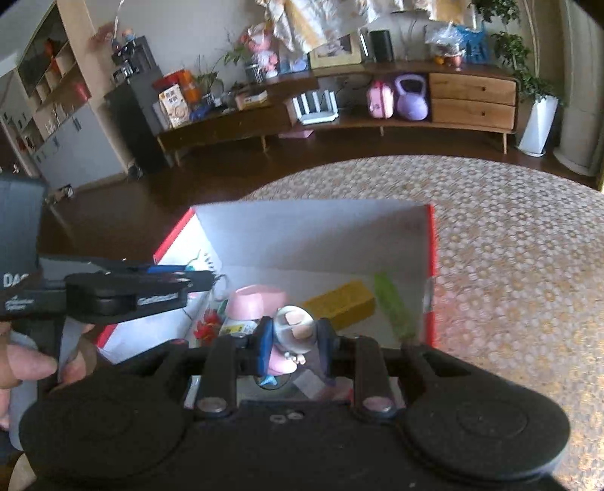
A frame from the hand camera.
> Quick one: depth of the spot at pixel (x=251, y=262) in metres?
around 0.364 m
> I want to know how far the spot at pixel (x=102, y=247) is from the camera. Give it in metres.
around 1.634 m
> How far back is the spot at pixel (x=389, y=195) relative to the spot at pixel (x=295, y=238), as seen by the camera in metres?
around 0.107 m
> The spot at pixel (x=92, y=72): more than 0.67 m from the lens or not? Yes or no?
yes
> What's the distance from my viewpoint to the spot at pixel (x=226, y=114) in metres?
around 1.633 m
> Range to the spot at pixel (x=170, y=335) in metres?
around 0.310 m
